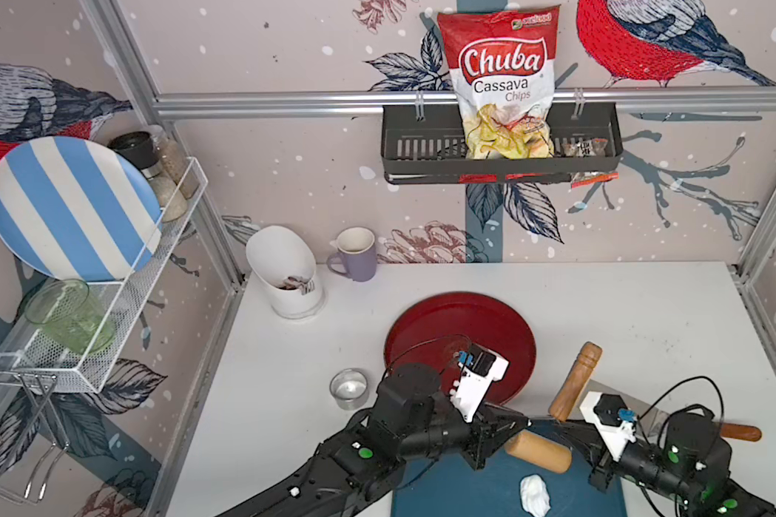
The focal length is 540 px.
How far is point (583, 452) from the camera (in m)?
0.758
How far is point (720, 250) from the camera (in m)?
1.248
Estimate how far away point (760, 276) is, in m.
1.256
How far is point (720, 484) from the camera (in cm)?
64.4
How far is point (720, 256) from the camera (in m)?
1.263
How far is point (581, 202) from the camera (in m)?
1.177
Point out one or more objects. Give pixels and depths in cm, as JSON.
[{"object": "white dough piece", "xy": [535, 497], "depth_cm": 87.3}]
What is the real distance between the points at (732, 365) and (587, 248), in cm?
39.5
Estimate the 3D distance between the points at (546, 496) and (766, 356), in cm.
56.8
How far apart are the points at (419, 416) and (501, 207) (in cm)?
68.3
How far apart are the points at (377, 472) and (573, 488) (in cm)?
44.0
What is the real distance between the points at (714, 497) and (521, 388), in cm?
42.8
